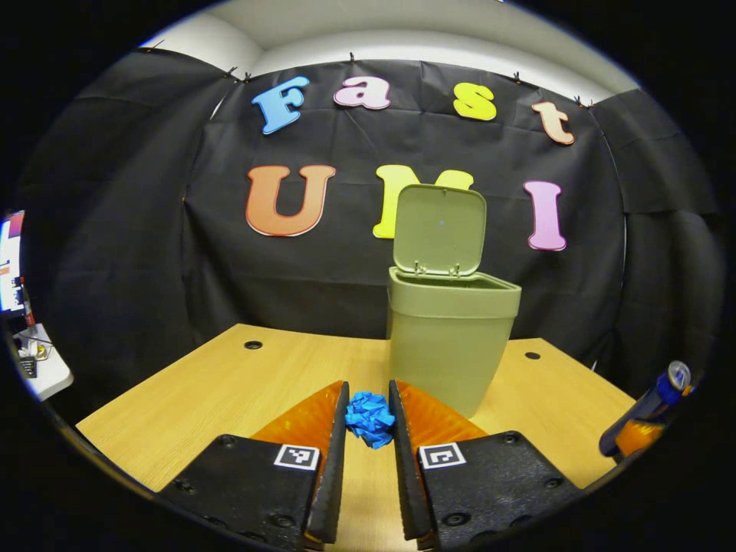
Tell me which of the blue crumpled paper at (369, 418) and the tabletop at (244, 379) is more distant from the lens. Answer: tabletop
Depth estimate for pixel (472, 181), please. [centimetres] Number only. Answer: 70.9
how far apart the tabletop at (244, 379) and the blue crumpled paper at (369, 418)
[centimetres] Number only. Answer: 43.5
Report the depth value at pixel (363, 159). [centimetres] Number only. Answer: 74.6
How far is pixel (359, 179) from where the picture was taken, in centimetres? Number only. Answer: 75.2
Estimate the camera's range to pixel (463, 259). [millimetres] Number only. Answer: 456
